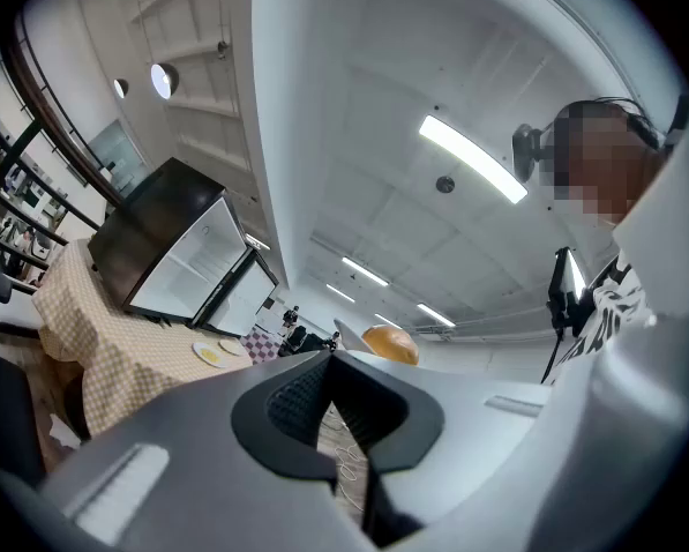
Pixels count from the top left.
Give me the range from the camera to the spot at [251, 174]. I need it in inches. 131.9 inches
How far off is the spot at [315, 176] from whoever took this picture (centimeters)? 264.4 centimeters
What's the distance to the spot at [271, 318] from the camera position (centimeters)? 220.1 centimeters
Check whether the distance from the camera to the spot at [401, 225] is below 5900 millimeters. yep
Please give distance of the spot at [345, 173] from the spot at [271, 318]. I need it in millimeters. 2635 millimeters
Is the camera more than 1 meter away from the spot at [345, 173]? yep
